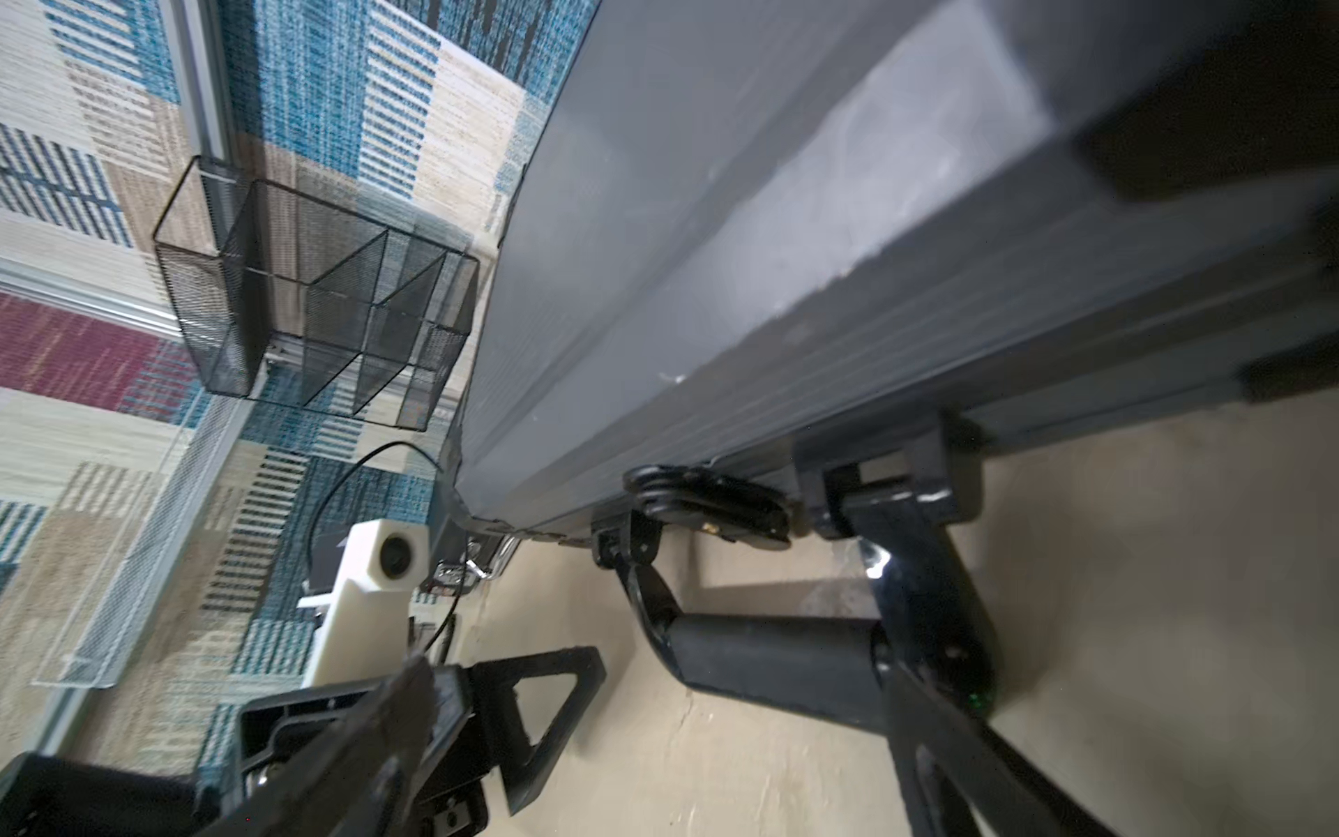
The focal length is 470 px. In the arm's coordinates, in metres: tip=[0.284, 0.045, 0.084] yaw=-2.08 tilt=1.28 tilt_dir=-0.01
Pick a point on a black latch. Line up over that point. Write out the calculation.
Black latch: at (709, 508)
Spot straight below the gripper: (836, 691)
Offset right in the picture ≈ -0.007 m
Offset up in the picture ≈ 0.041 m
Picture right, in the arm's axes = (cos(yaw), sin(yaw)) = (cos(-2.08), sin(-2.08)) = (-0.487, -0.873)
Picture up, in the arm's axes = (-sin(yaw), cos(yaw)) = (0.873, -0.487)
Move = offset right × picture right + offset up × picture up = -0.007 × (-0.487, -0.873) + 0.041 × (0.873, -0.487) = (0.039, -0.014) m
New position = tip + move = (0.284, 0.045) + (0.039, -0.014) = (0.323, 0.031) m
Length of the move = √(0.039² + (-0.014)²) = 0.041 m
Lined up before moving (within 0.02 m)? 0.041 ≥ 0.02, so no
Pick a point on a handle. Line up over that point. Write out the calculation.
Handle: at (766, 651)
Spot straight below the gripper: (836, 691)
Offset right in the picture ≈ -0.021 m
Offset up in the picture ≈ 0.010 m
Picture right, in the arm's axes = (cos(yaw), sin(yaw)) = (cos(-2.08), sin(-2.08)) = (-0.487, -0.873)
Picture up, in the arm's axes = (-sin(yaw), cos(yaw)) = (0.873, -0.487)
Move = offset right × picture right + offset up × picture up = -0.021 × (-0.487, -0.873) + 0.010 × (0.873, -0.487) = (0.019, 0.013) m
New position = tip + move = (0.284, 0.045) + (0.019, 0.013) = (0.303, 0.058) m
Length of the move = √(0.019² + 0.013²) = 0.023 m
Lined up before moving (within 0.02 m)? 0.023 ≥ 0.02, so no
